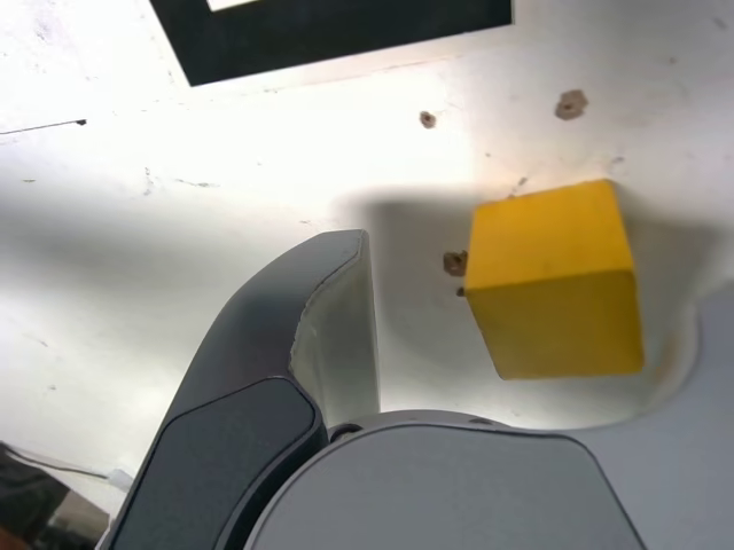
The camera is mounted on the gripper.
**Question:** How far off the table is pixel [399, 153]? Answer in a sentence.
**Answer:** Its height is 0.0 centimeters.

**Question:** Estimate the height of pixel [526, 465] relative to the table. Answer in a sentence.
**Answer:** Its height is 9.9 centimeters.

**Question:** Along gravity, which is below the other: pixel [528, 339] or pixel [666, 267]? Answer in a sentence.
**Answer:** It's pixel [666, 267].

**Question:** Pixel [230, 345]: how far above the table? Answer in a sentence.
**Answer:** It's 8.3 centimeters up.

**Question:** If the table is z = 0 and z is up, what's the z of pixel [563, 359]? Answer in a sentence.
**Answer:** Its height is 4.6 centimeters.

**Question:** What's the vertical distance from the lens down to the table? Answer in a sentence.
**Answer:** The camera is at 12.7 centimeters.

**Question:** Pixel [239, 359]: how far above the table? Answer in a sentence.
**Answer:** It's 8.6 centimeters up.

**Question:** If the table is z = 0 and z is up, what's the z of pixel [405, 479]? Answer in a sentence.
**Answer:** Its height is 10.4 centimeters.

